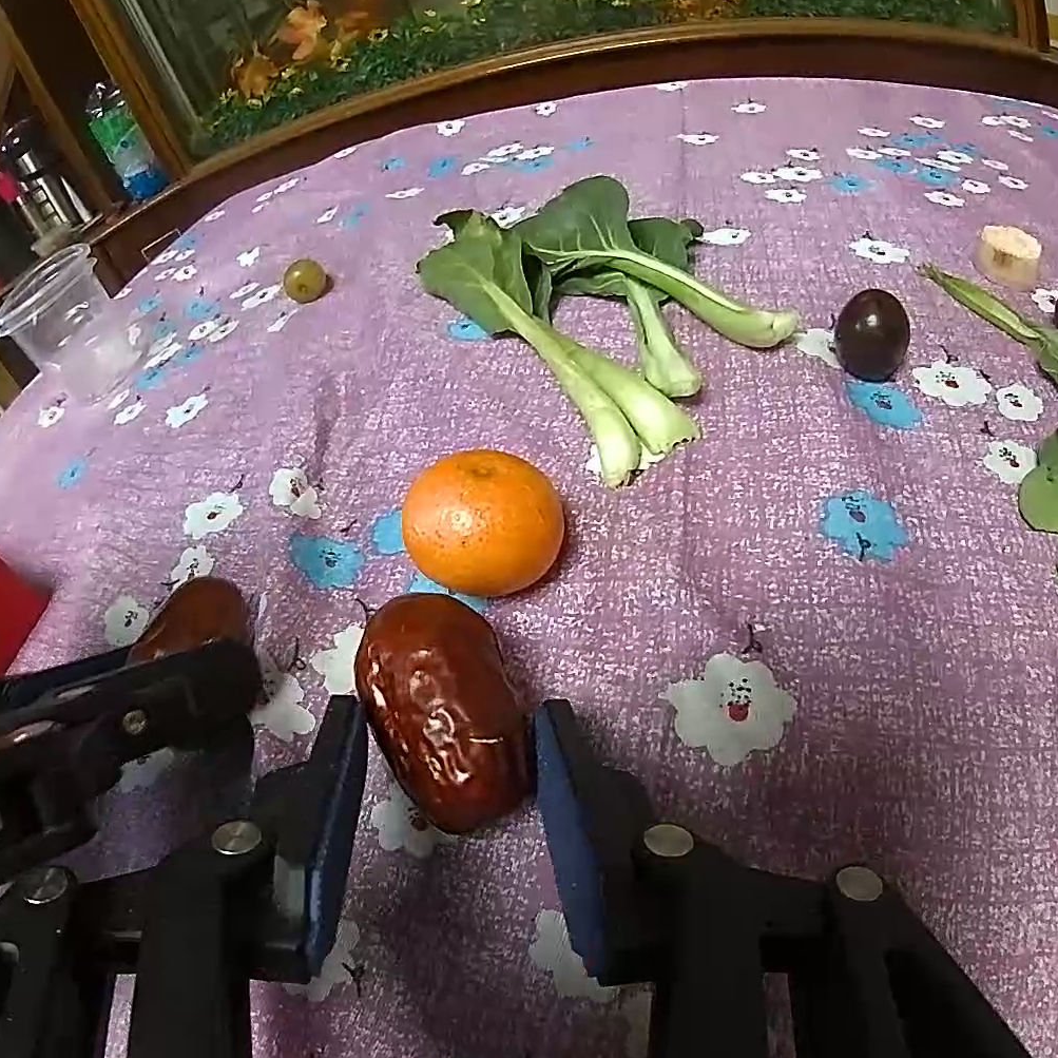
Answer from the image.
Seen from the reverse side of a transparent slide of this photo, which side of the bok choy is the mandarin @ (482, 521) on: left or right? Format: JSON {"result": "right"}
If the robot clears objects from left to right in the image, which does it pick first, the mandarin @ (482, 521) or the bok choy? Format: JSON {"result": "the mandarin"}
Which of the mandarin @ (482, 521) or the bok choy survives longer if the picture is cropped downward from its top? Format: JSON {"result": "the mandarin"}
